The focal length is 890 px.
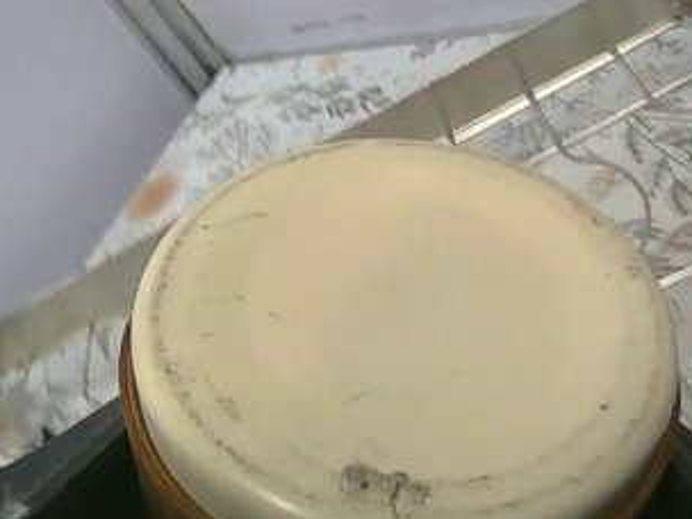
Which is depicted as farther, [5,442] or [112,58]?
[112,58]

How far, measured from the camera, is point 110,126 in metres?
0.64

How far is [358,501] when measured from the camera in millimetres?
85

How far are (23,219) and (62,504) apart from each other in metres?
0.51

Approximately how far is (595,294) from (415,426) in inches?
1.18

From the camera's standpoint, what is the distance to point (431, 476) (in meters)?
0.09

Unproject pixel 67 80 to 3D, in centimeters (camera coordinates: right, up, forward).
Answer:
(-18.5, 11.9, 60.8)

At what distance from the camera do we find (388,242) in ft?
0.36

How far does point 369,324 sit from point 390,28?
1.654 ft

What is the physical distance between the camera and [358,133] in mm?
380

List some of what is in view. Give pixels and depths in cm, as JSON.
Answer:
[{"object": "cream-and-brown cup", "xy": [397, 360], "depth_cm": 9.6}]

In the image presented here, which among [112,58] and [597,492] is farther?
[112,58]

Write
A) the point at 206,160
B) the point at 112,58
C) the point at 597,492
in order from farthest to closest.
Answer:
the point at 112,58, the point at 206,160, the point at 597,492

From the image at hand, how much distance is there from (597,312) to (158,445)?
5.2 cm

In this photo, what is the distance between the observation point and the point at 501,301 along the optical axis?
10.3cm

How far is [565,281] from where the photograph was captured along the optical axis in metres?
0.11

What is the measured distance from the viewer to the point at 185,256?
10.6 centimetres

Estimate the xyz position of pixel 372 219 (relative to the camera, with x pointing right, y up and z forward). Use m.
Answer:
(0.003, 0.005, 0.112)
